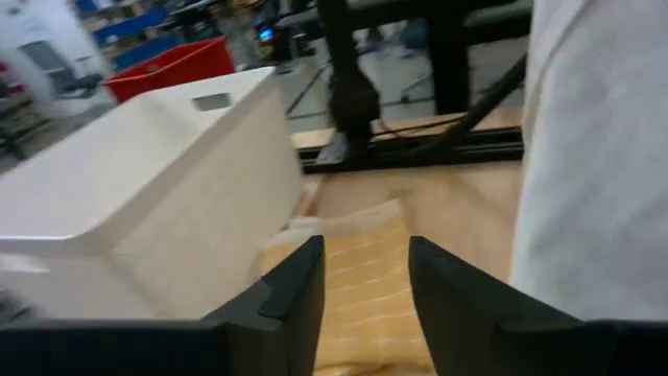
Q1. Which is nearer to the camera, would you say: pixel x=37, y=200 or pixel x=235, y=29?
A1. pixel x=37, y=200

Q2. Which is nearer to the camera, would you say: pixel x=249, y=297 or pixel x=7, y=194?
A2. pixel x=249, y=297

Q3. Which is nearer to the camera, would you say: pixel x=451, y=211 or pixel x=427, y=265?
A3. pixel x=427, y=265

Q4. How far does pixel x=510, y=200 lie from the point of view of this shot?
A4. about 47.1 centimeters

Q5. Taking depth into account, what's the distance between pixel x=249, y=297 and pixel x=451, y=211?
A5. about 45.6 centimeters

Q6. how far away is pixel x=235, y=29 from pixel x=7, y=194
A6. about 434.1 centimeters

